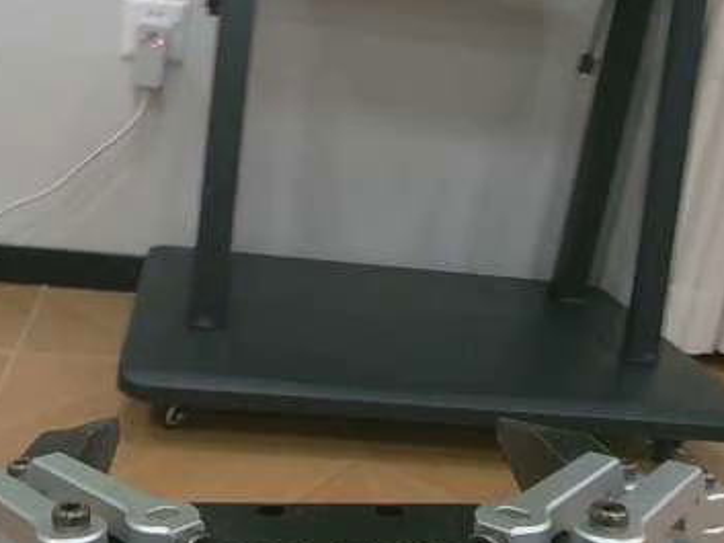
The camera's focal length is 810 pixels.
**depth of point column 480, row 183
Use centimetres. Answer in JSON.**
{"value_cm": 125.7}

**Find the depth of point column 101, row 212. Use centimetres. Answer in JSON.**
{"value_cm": 114.2}

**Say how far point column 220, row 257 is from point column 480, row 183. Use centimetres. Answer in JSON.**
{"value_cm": 51.9}

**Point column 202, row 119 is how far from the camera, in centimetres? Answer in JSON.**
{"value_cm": 112.4}

